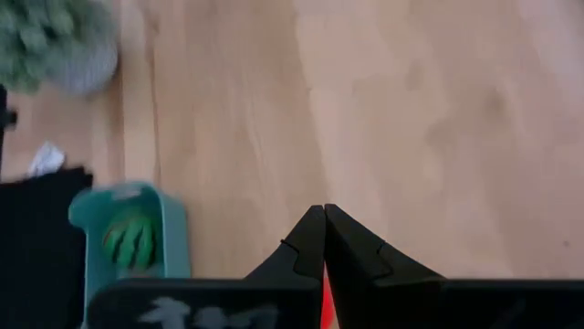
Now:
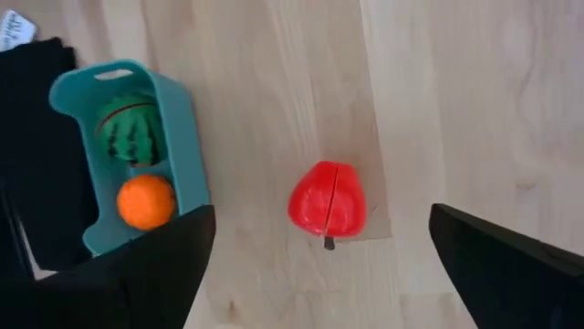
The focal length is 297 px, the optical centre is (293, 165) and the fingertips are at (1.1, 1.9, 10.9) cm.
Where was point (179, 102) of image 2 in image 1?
[176, 211]
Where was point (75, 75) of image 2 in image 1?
[95, 194]
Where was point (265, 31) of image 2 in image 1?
[249, 159]
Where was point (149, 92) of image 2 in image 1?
[155, 206]
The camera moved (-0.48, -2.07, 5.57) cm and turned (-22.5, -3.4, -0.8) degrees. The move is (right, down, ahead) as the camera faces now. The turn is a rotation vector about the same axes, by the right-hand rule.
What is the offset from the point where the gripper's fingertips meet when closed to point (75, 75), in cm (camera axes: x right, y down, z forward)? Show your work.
Same point in image 1: (95, 194)
Lens distortion: small
With the camera's turn undone = (95, 194) rotated by (22.5, 3.4, 0.8) degrees = (113, 73)
Shift in x = 113 − 75 = 38 px
Pixels from centre = 113 − 293 = -180 px
Depth = (focal length × move right − pixels from centre × move ahead) ÷ shift = (297 × (-0.48) − (-180) × 5.57) ÷ 38 = (-142.56 − (-1002.6)) ÷ 38 = 860.04 ÷ 38 = 22.6 cm
Right of the camera ≈ -16.8 cm
Down from the camera ≈ -6.9 cm
From the fingertips = (right, down, depth) − fingertips = (-16.8, -6.9, 22.6) − (1.1, 1.9, 10.9) = (-17.9, -8.8, 11.7) cm
Would closing now pinch that exact spot? no
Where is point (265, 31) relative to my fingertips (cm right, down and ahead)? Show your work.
Same point in image 1: (249, 159)
Lens distortion: small
With the camera's turn undone = (249, 159) rotated by (22.5, 3.4, 0.8) degrees = (265, 35)
Shift in y = 35 − 31 = 4 px, too small to triangulate
Depth by eye ≈ 24.4 cm
Right of the camera = (x − centre x) × depth ÷ focal length = (265 − 293) × 24.4 ÷ 297 = -2.3 cm
Down from the camera = (y − centre y) × depth ÷ focal length = (31 − 165) × 24.4 ÷ 297 = -11.0 cm
From the fingertips = (right, down, depth) − fingertips = (-2.3, -11.0, 24.4) − (1.1, 1.9, 10.9) = (-3.4, -12.9, 13.5) cm
Would closing now pinch that exact spot? no
